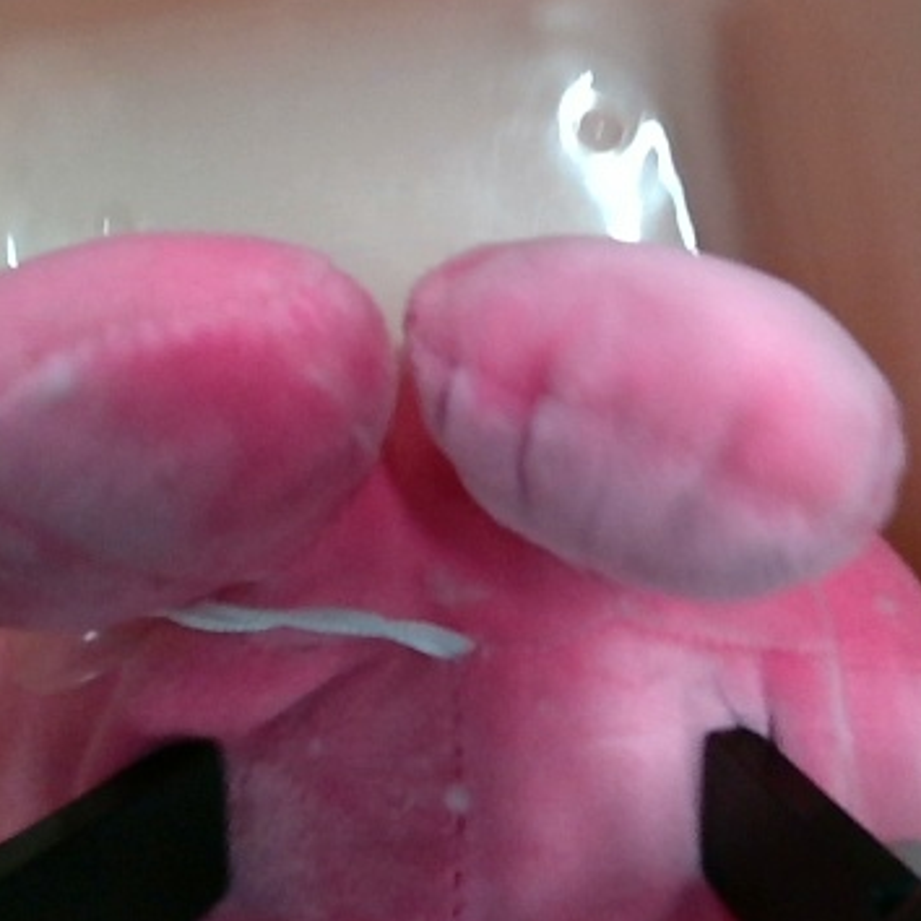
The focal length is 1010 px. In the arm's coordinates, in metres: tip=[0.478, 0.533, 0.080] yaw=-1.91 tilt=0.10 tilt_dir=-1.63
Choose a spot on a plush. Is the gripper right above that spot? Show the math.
Plush: pixel (461, 581)
Spot straight below the gripper: (478, 732)
Error right in the image ≈ -0.003 m
Error up in the image ≈ 0.029 m
Image right, in the arm's axes = (cos(yaw), sin(yaw)) = (cos(-1.91), sin(-1.91)) = (-0.333, -0.943)
Image up, in the arm's axes = (-sin(yaw), cos(yaw)) = (0.943, -0.333)
Move = error right × image right + error up × image up = -0.003 × (-0.333, -0.943) + 0.029 × (0.943, -0.333) = (0.028, -0.007) m
Target = tip + move = (0.478, 0.533) + (0.028, -0.007) = (0.506, 0.526) m
Length of the move = √(0.028² + (-0.007)²) = 0.029 m
Lined up (within 0.02 m)? 0.029 ≥ 0.02, so no
